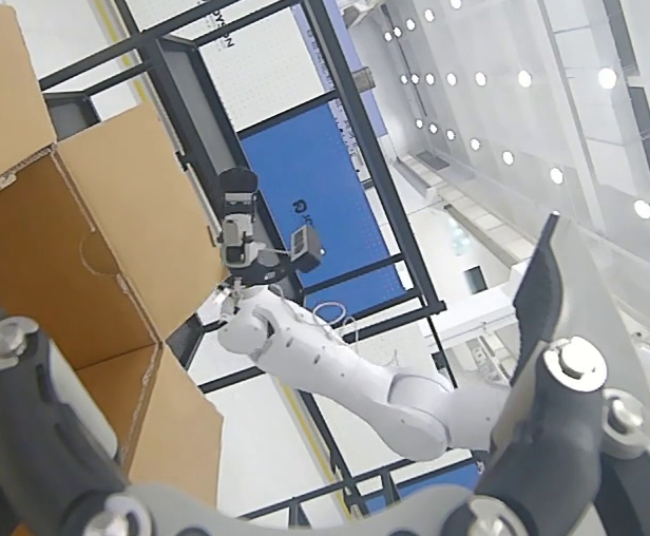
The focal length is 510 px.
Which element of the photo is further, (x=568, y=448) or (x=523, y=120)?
(x=523, y=120)

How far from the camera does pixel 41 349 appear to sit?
0.269 feet

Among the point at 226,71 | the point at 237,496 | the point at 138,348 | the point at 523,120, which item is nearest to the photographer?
the point at 138,348

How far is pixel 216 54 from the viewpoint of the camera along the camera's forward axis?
2.958 m

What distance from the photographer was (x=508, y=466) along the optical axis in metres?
0.075

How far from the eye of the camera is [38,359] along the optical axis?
0.265 feet

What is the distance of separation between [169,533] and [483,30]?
20.596ft

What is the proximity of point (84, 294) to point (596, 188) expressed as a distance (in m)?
5.682

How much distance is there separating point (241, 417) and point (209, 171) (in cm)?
208.5

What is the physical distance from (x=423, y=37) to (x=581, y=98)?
2.116 meters

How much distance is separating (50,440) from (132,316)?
46.6 centimetres

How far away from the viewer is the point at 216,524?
0.066m

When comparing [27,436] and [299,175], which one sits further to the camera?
[299,175]

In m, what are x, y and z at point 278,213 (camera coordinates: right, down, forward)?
(-0.311, -0.359, 3.335)

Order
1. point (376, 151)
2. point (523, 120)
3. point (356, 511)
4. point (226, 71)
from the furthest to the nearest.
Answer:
point (523, 120) → point (356, 511) → point (226, 71) → point (376, 151)

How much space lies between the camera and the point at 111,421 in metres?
0.442

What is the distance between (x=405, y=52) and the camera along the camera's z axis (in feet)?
19.832

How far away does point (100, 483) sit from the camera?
0.242 feet

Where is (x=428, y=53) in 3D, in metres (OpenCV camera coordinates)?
(1.303, -2.653, 6.029)

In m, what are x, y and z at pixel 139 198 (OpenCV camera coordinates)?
(-0.197, -0.072, 0.524)

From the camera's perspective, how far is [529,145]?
574.1 cm

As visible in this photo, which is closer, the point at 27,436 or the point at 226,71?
the point at 27,436

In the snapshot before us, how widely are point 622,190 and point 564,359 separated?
5.697m
